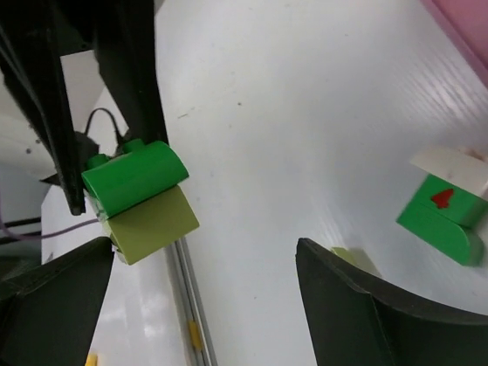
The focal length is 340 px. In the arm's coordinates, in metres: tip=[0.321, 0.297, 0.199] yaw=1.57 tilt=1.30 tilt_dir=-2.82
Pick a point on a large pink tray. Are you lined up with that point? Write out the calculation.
Large pink tray: at (462, 12)
Going straight down, the gripper lands at: (202, 244)
Error right in the picture ≈ 0.083 m
Error up in the picture ≈ 0.176 m
Picture right, in the arm's axes = (cos(yaw), sin(yaw)) = (cos(1.57), sin(1.57)) = (0.001, 1.000)
Picture up, in the arm's axes = (-sin(yaw), cos(yaw)) = (-1.000, 0.001)
Move = error right * picture right + error up * picture up = 0.083 * (0.001, 1.000) + 0.176 * (-1.000, 0.001) = (-0.176, 0.083) m
Goal = tip + move = (0.321, 0.297) + (-0.176, 0.083) = (0.145, 0.380) m
Length of the move = sqrt((-0.176)^2 + 0.083^2) = 0.195 m
Lined up (within 0.02 m)? 0.195 >= 0.02, so no
